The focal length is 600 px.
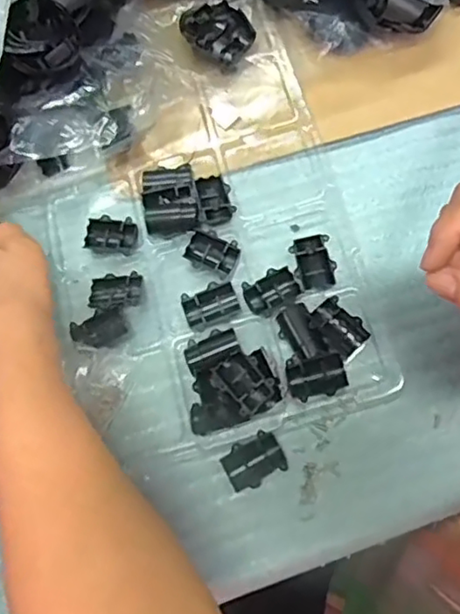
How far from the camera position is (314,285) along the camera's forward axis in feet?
1.373

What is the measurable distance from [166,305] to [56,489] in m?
0.160

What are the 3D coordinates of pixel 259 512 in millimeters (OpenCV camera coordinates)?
(19, 127, 396)

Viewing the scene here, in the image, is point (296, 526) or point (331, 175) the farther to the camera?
point (331, 175)

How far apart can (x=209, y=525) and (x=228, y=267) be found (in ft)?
0.546

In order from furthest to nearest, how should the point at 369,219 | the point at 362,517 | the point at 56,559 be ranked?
the point at 369,219
the point at 362,517
the point at 56,559

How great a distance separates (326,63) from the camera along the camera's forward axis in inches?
18.35

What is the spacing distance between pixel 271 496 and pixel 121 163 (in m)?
0.265

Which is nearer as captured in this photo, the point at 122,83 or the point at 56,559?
the point at 56,559

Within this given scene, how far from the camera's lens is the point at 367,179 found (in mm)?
444

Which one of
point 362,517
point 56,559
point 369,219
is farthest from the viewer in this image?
point 369,219

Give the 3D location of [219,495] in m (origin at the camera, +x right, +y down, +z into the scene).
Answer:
(-0.006, 0.117, 0.397)

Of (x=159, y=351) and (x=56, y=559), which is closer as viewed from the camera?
(x=56, y=559)

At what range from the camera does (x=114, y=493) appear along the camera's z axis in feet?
1.021

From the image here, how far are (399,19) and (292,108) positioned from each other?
108 millimetres

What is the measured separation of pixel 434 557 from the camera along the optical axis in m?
0.330

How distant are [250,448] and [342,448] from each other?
60mm

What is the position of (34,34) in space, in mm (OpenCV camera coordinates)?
(-139, -193, 411)

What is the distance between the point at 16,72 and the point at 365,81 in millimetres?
272

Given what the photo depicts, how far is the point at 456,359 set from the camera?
16.29 inches

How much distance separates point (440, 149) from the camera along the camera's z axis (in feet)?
1.453

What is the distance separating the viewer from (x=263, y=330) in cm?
41.9

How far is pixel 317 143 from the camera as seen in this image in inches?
17.76
